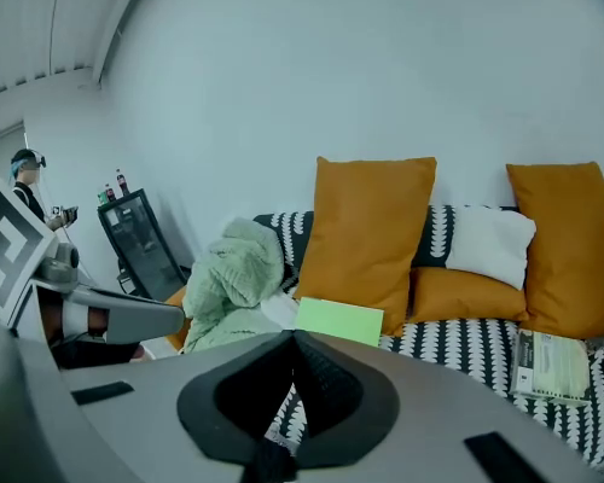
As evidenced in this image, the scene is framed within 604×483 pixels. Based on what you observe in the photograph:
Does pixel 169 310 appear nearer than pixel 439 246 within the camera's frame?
Yes

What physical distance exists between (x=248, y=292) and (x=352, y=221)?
0.436m

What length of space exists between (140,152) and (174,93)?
3.032ft

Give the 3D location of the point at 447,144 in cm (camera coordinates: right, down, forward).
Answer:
(45.2, -29.9, 44.1)

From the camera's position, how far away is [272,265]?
0.747 meters

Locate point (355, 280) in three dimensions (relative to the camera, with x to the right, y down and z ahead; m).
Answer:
(0.146, 0.106, 0.479)

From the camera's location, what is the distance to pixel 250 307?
65.1cm

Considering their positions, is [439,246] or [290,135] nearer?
[439,246]

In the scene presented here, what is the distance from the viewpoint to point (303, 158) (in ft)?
2.270

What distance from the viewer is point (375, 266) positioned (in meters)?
0.456

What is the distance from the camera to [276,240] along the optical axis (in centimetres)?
80.4

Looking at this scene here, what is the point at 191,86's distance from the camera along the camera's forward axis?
0.754 meters

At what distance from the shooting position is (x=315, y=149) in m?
0.651

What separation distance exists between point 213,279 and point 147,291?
111.6 centimetres

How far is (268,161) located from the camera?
77.1cm

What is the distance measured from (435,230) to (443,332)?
31.4 cm
